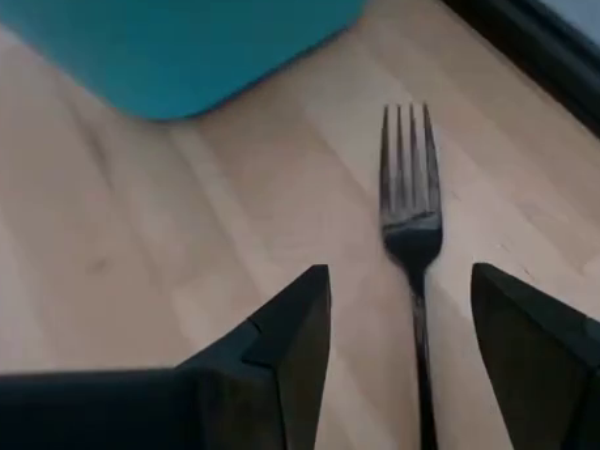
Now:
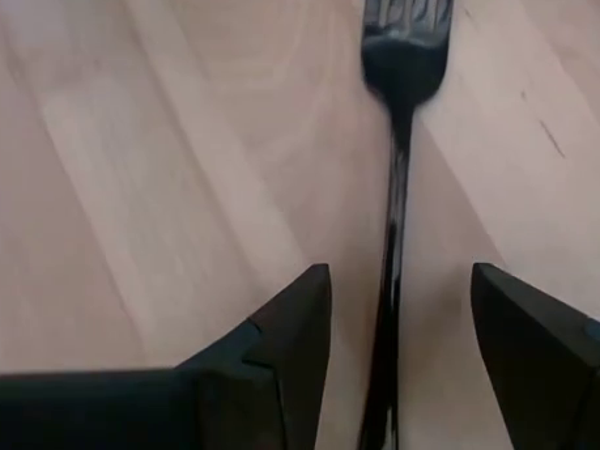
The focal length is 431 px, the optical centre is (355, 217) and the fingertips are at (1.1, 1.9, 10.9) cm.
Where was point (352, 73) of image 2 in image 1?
[378, 251]
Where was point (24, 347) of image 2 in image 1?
out of view
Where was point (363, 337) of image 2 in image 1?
[409, 432]
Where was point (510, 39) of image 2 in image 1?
[487, 209]
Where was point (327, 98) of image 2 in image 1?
[363, 271]
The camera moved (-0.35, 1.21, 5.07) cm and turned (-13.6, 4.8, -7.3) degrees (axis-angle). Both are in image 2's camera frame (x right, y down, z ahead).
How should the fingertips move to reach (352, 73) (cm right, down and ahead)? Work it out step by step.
Match in image 1: (378, 251)
Lens distortion: small
With the camera's turn undone = (378, 251) rotated by (13.6, -4.8, 7.3) degrees = (344, 149)
Disparity in y = 149 - 73 = 76 px
Pixels from centre = 149 - 217 = -68 px
Depth = (focal length × move down - pixels from centre × move ahead) / disparity = (431 × 1.21 - (-68) × 5.07) / 76 = (521.51 - (-344.76)) / 76 = 866.27 / 76 = 11.4 cm
Right of the camera = (x - centre x) × depth / focal length = (352 - 355) × 11.4 / 431 = -0.1 cm
Down from the camera = (y - centre y) × depth / focal length = (73 - 217) × 11.4 / 431 = -3.8 cm
Offset = (right, down, depth) - fingertips = (-0.1, -3.8, 11.4) - (1.1, 1.9, 10.9) = (-1.2, -5.7, 0.5) cm
Between the fingers? no
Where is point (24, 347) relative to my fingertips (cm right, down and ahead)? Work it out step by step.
Match in image 1: out of view, so can't triangulate
Estimated depth ≈ 10.4 cm
Right of the camera = (x - centre x) × depth / focal length = (24 - 355) × 10.4 / 431 = -8.0 cm
Down from the camera = (y - centre y) × depth / focal length = (347 - 217) × 10.4 / 431 = 3.1 cm
Offset = (right, down, depth) - fingertips = (-8.0, 3.1, 10.4) - (1.1, 1.9, 10.9) = (-9.1, 1.2, -0.5) cm
Between the fingers? no
